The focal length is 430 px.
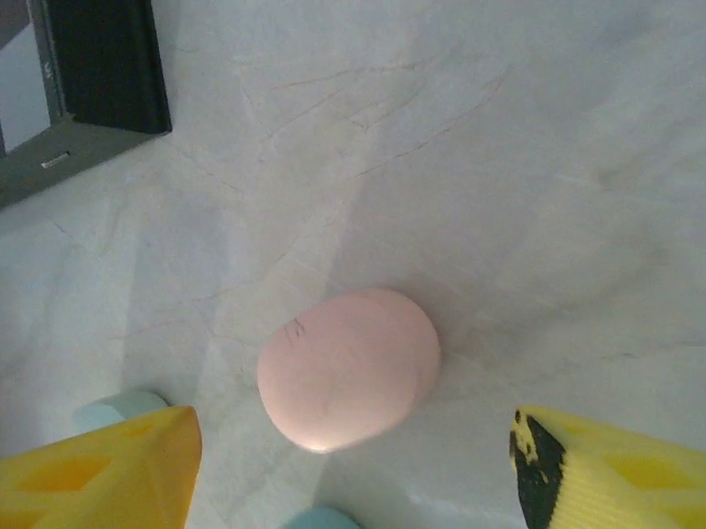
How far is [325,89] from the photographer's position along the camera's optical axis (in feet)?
0.48

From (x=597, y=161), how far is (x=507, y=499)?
0.325 ft

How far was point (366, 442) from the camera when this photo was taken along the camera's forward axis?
15.2cm

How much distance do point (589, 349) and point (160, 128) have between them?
0.591ft

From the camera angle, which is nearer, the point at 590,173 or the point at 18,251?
the point at 590,173

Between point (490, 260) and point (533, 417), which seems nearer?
point (533, 417)

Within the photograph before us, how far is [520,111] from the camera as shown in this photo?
11.5 cm

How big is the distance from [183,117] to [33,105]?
0.183 ft

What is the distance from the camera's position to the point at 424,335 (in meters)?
0.12

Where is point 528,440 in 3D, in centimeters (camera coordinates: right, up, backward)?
(3.5, -3.4, -8.4)

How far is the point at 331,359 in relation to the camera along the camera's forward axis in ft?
0.41

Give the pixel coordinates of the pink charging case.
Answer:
(348, 369)

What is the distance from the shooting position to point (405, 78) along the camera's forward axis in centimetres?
13.1

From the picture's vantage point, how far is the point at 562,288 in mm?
114

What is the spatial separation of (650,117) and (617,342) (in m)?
0.06

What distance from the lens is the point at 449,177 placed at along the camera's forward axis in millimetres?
127

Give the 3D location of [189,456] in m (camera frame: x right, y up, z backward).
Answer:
(-0.032, -0.039, -0.088)

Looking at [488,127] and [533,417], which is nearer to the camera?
[533,417]
